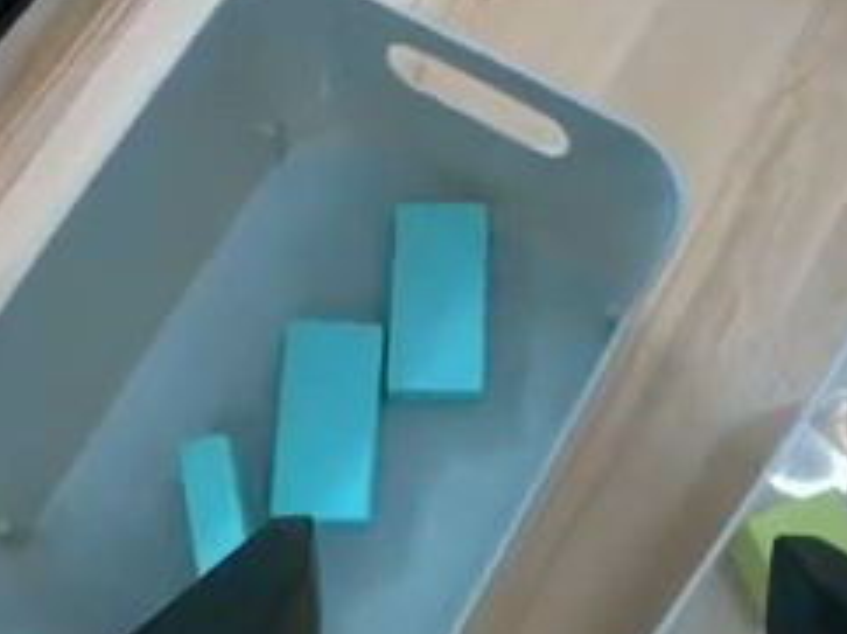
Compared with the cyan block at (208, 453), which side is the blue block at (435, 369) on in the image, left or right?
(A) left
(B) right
B
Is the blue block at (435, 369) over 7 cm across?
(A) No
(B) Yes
A
